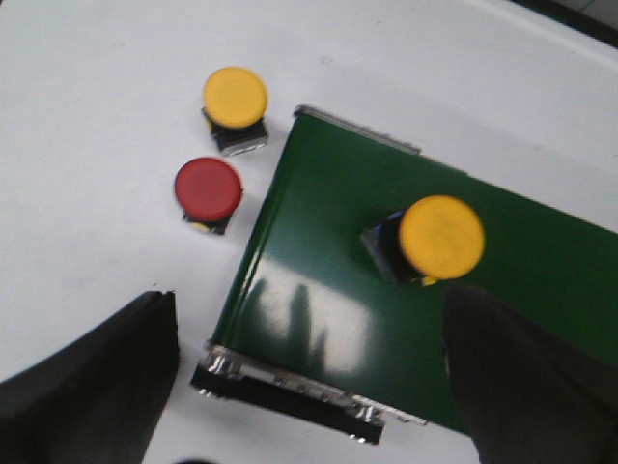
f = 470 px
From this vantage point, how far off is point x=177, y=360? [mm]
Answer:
111 mm.
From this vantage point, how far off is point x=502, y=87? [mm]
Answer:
388 mm.
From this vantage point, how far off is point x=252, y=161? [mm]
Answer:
353 mm.
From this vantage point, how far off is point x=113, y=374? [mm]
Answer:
82 mm.
